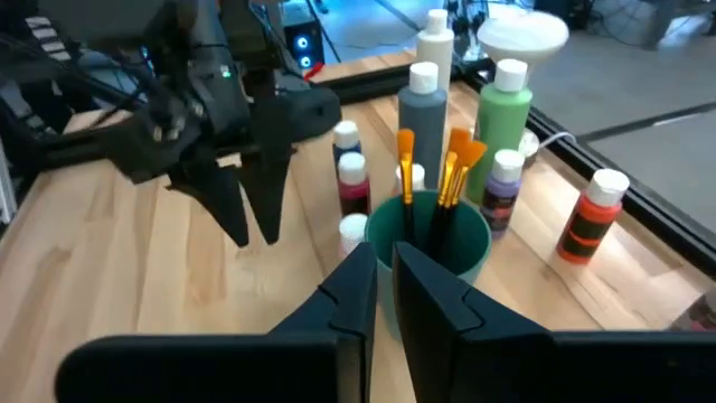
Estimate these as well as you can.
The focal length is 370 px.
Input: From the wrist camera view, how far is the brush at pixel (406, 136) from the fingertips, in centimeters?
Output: 15.9
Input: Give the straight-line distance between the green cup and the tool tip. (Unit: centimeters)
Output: 17.9
